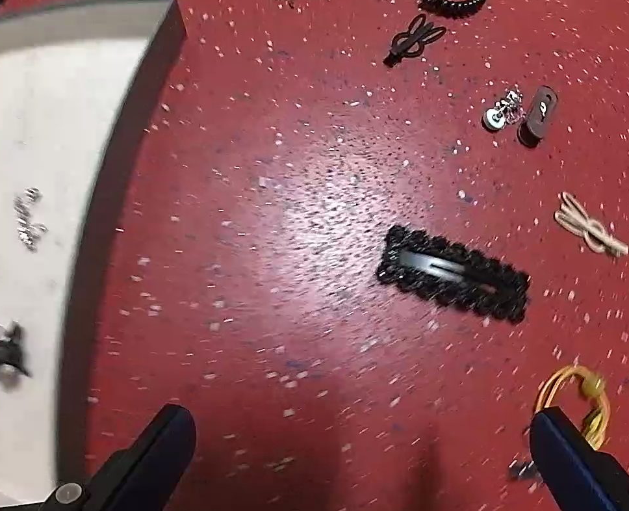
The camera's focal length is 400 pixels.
Along the viewing direction, how far away is the black hair clip at <454, 275>? Roughly is fine.
=> Relative to the camera, the black hair clip at <454, 275> sits at a depth of 0.19 meters.
Along the viewing direction, how far away is pixel <223, 122>? Roughly is fine.
=> Relative to the camera, pixel <223, 122> sits at a depth of 0.20 meters.
Along the viewing direction, how far away is the bare red table at <292, 174>? Roughly is fine.
=> Relative to the camera, the bare red table at <292, 174> sits at a depth of 0.20 meters.
Along the viewing direction, how far away is pixel <185, 328>? Roughly is fine.
=> Relative to the camera, pixel <185, 328> sits at a depth of 0.18 meters.
Along the viewing direction, how far away is the beige bow clip at <590, 226>? Roughly is fine.
=> Relative to the camera, the beige bow clip at <590, 226> sits at a depth of 0.20 meters.
Along the viewing direction, how far away is pixel <597, 391>? Roughly is fine.
=> Relative to the camera, pixel <597, 391> sits at a depth of 0.17 meters.
is the white tray at <162, 44> further away than 0.3 meters from cam
=> No
Now find how far the white tray at <162, 44> is from the bare red table at <292, 174>. Roughly is fine.
=> The estimated distance from the white tray at <162, 44> to the bare red table at <292, 174> is 0.10 meters.
